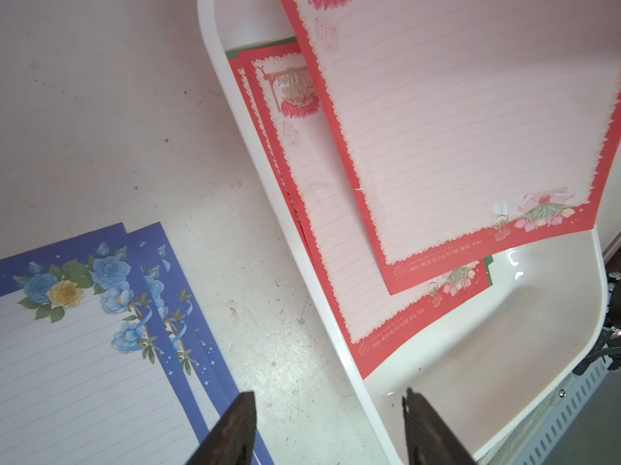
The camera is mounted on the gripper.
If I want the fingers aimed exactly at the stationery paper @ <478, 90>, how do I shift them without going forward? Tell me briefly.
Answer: That's 0.095 m right and 0.087 m up.
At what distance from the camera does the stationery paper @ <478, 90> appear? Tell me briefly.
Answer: That's 0.183 m.
